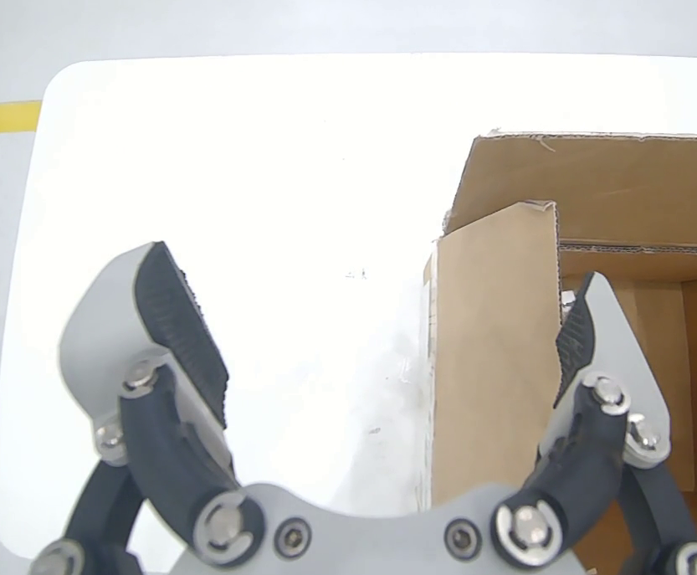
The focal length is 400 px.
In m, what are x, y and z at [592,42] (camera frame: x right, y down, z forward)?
(0.736, -0.739, 1.074)

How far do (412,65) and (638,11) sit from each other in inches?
46.20

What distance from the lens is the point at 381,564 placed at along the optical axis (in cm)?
5.9

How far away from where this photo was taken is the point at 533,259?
0.19 m

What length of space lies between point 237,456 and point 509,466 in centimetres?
33.2

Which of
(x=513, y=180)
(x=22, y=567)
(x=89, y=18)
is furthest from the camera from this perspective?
(x=89, y=18)

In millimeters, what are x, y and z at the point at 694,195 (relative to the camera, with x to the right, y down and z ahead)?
(191, -50, 197)

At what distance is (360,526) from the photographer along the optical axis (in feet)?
0.21

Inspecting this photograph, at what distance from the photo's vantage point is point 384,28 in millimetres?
1134

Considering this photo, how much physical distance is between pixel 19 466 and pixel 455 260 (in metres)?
0.53

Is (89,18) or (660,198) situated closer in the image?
(660,198)

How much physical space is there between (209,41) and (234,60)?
2.848ft

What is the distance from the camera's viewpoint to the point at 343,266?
456 millimetres

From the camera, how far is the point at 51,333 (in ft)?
1.57

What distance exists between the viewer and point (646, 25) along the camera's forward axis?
3.492 ft

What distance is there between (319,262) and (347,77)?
234 millimetres

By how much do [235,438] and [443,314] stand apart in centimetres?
29.5

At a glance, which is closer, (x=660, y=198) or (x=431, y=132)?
(x=660, y=198)

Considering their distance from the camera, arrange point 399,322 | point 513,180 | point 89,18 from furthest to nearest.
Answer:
point 89,18 > point 399,322 > point 513,180

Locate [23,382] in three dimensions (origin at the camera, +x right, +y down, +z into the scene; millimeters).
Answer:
(-373, 109, 476)

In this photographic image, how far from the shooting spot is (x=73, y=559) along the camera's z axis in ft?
0.23

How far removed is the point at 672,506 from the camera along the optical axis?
7.0 cm
